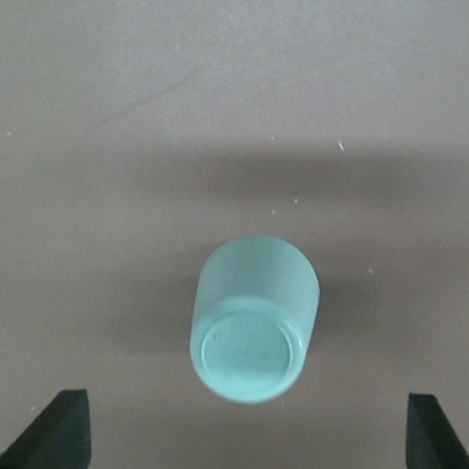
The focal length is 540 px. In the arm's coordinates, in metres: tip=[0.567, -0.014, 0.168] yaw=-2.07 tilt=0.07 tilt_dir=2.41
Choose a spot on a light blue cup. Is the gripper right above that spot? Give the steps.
Light blue cup: at (260, 288)
Spot straight below the gripper: (269, 290)
Gap right in the picture ≈ -0.004 m
Gap up in the picture ≈ 0.000 m
Picture right, in the arm's axes = (cos(yaw), sin(yaw)) = (cos(-2.07), sin(-2.07)) = (-0.479, -0.878)
Picture up, in the arm's axes = (-sin(yaw), cos(yaw)) = (0.878, -0.479)
Move = gap right · picture right + gap up · picture up = -0.004 · (-0.479, -0.878) + 0.000 · (0.878, -0.479) = (0.002, 0.004) m
Goal = tip + move = (0.567, -0.014) + (0.002, 0.004) = (0.569, -0.010) m
Distance to move = √(0.002² + 0.004²) = 0.004 m
Lined up (within 0.02 m)? 0.004 < 0.02, so yes
